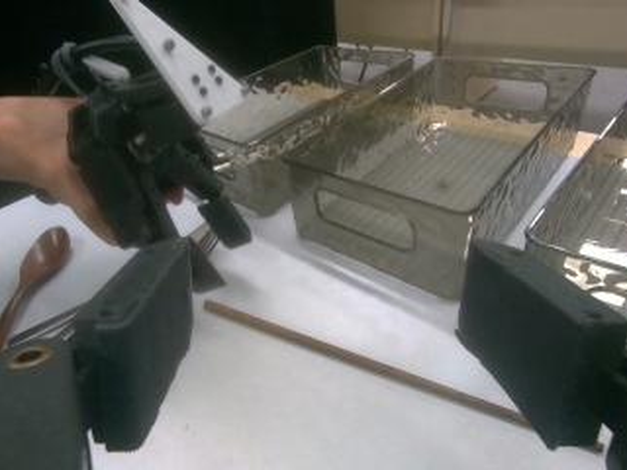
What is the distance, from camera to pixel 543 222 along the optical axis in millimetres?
247

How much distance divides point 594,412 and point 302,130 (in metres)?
0.35

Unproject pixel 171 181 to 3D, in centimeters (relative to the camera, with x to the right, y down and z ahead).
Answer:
(-9.8, -3.7, 28.9)

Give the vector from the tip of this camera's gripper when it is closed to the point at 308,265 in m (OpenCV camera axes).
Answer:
(-0.006, 0.018, 0.232)

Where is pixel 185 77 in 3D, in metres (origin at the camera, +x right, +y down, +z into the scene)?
(-0.069, -0.084, 0.223)

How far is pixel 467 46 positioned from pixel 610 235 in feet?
1.91

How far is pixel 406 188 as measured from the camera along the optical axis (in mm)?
412

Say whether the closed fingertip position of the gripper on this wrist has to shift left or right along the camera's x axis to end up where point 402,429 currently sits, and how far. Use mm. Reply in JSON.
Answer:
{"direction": "right", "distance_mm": 46}

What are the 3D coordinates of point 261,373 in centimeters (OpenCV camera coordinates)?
(-3.3, 8.8, 27.0)

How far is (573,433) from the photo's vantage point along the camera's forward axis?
3.00 inches

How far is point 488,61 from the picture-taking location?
0.44 m

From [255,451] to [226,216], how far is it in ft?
0.51

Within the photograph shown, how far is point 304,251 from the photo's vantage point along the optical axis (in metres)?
0.36

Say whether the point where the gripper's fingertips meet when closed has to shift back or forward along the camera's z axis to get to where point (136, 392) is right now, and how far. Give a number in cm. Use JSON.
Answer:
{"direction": "back", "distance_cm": 4.8}

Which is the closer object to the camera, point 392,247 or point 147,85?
point 147,85

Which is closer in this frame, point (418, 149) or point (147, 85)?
point (147, 85)

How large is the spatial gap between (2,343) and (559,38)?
82.8 centimetres

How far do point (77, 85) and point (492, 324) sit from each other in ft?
0.86

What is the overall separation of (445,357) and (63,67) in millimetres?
290

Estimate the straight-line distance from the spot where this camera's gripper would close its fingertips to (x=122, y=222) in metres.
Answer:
0.16

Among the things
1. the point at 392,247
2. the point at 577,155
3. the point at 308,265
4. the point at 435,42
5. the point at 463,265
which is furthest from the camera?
the point at 435,42

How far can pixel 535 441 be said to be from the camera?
0.22 metres

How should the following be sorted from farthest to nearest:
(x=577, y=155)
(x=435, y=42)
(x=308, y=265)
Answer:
(x=435, y=42) > (x=577, y=155) > (x=308, y=265)

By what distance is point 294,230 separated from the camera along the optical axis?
1.259 ft

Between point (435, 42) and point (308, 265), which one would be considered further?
point (435, 42)

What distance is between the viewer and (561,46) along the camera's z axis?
0.69 meters

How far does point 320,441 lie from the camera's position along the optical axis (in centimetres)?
23.2
